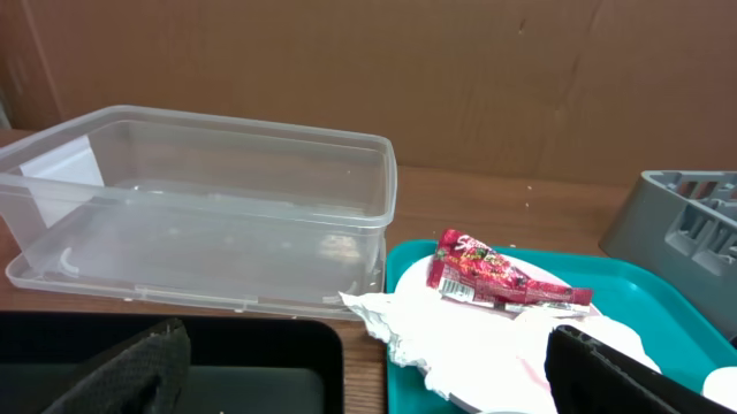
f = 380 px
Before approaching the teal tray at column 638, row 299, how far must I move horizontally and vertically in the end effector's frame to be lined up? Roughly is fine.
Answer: In gripper coordinates, pointing the fingers straight at the teal tray at column 638, row 299 calls for a shift of 28 centimetres to the right and 18 centimetres down.
